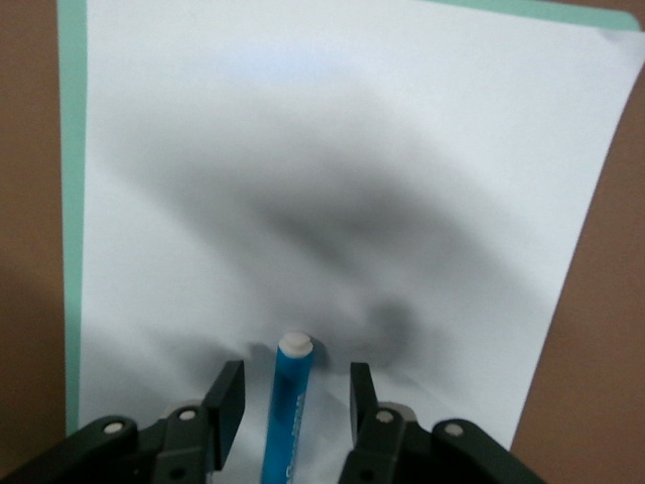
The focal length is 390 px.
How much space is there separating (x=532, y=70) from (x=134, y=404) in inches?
9.16

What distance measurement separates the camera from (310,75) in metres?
0.153

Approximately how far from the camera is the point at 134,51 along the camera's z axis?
0.510 feet

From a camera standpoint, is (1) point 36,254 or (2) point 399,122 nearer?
(2) point 399,122

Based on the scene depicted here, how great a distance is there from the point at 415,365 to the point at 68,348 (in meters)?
0.168

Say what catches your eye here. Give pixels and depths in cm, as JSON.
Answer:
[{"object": "slender blue marker", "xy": [289, 403], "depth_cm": 17.4}]

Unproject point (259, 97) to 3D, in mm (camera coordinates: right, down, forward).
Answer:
(-26, -59, 156)

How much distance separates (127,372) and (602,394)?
22.4 centimetres

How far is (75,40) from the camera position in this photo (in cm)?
15.6

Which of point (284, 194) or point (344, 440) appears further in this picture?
point (344, 440)

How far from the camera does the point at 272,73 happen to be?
0.154 meters

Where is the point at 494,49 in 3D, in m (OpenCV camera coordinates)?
(0.064, -0.073, 0.147)

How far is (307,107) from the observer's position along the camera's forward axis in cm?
15.6

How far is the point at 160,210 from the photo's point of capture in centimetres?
17.0

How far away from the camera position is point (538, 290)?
167mm

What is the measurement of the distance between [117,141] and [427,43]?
0.434ft

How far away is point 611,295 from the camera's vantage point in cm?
16.6

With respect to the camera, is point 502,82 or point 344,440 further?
point 344,440
